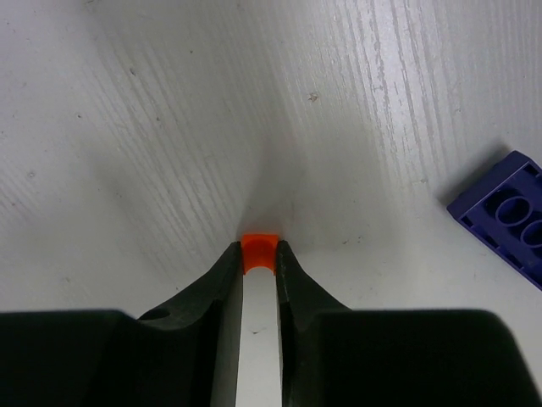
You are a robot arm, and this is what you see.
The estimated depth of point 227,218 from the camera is 14.7 cm.
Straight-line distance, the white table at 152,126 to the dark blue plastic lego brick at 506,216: 14.1 cm.
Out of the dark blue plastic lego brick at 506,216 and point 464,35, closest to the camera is point 464,35.
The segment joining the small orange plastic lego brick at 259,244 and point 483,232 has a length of 9.2 cm.
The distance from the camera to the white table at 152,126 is 12.8 cm.
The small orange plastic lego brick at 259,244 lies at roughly 14.7 cm from the camera.
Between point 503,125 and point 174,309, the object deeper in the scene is point 503,125.
